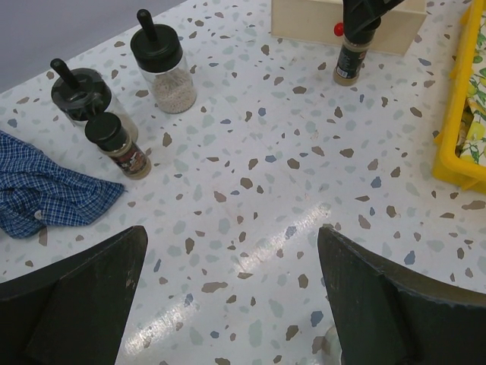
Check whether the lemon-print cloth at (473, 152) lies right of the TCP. yep
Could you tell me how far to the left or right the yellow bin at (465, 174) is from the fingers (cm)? right: 26.0
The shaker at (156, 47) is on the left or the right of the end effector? left
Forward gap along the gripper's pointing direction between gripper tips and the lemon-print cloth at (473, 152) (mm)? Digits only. 185
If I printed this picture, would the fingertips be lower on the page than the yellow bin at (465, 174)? yep
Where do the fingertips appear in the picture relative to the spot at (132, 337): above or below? above
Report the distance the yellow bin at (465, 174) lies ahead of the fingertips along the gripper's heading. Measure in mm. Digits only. 151
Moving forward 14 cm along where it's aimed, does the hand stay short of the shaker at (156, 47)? yep
